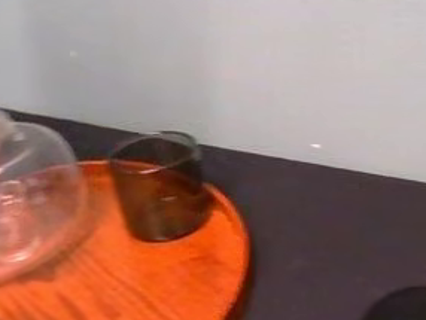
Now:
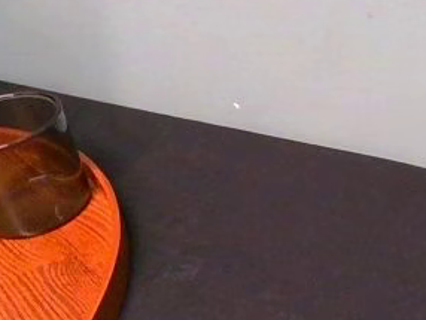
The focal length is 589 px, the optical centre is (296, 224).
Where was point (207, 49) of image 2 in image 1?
[296, 101]
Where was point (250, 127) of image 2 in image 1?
[327, 162]
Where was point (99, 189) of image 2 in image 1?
[218, 207]
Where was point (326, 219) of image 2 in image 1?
[398, 228]
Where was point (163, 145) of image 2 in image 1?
[258, 175]
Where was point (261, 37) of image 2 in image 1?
[341, 91]
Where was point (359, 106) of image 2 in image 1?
[419, 143]
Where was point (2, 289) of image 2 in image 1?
[155, 276]
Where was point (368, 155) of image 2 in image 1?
out of view
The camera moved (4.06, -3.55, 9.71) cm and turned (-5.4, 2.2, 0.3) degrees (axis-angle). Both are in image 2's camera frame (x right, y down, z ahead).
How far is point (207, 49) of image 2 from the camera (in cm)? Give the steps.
Same point in image 1: (296, 101)
Lens distortion: small
With the camera's turn undone = (296, 101) rotated by (5.4, -2.2, -0.3) degrees = (272, 42)
Disparity in x = 272 - 207 = 65 px
Pixels from centre = 272 - 296 = -24 px
Depth = (focal length * move right - pixels from centre * move ahead) / disparity = (589 * 4.06 - (-24) * 9.71) / 65 = (2391.34 - (-233.04)) / 65 = 2624.38 / 65 = 40.4 cm
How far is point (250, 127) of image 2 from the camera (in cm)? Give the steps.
Same point in image 1: (327, 162)
Lens distortion: small
With the camera's turn undone = (327, 162) rotated by (5.4, -2.2, -0.3) degrees = (304, 105)
Disparity in x = 304 - 250 = 54 px
Pixels from centre = 304 - 296 = 8 px
Depth = (focal length * move right - pixels from centre * move ahead) / disparity = (589 * 4.06 - 8 * 9.71) / 54 = (2391.34 - 77.68) / 54 = 2313.66 / 54 = 42.8 cm
